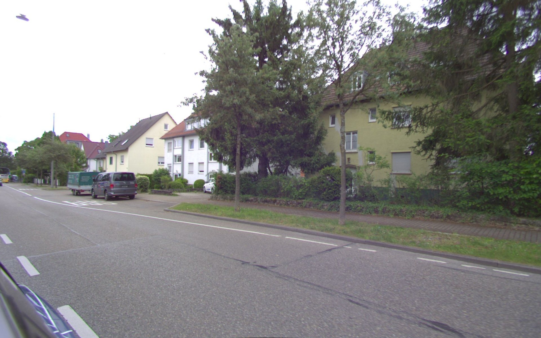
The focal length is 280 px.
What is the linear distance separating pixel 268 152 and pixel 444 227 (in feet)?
31.4

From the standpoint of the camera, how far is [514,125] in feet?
26.9

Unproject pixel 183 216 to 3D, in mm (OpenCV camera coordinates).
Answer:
(-3364, 1919, 11431)

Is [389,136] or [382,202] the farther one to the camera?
[389,136]

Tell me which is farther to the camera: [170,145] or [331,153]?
[170,145]

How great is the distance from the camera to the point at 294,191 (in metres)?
13.4

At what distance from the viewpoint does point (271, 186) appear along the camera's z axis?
47.6ft

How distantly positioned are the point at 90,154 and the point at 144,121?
105ft

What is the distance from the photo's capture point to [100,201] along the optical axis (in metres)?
19.2

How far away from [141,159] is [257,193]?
32486mm

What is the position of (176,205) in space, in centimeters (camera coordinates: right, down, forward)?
(-486, 197, 1526)

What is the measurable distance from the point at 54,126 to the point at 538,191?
1965 inches

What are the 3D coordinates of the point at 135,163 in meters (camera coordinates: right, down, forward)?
(-19.58, -0.70, 41.92)

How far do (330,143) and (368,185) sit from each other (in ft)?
34.0

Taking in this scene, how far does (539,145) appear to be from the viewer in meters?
7.64

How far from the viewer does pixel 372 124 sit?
18944mm

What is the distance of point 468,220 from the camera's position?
8530 millimetres

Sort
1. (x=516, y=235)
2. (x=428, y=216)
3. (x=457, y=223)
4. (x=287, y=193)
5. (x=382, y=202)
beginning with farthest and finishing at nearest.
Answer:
(x=287, y=193) → (x=382, y=202) → (x=428, y=216) → (x=457, y=223) → (x=516, y=235)

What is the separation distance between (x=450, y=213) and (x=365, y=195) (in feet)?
9.87

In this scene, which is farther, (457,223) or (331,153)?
(331,153)

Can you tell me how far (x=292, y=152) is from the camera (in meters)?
16.8

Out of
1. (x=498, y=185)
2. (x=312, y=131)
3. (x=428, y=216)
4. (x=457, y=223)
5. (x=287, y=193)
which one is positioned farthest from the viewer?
(x=312, y=131)

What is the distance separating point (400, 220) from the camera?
9.43m
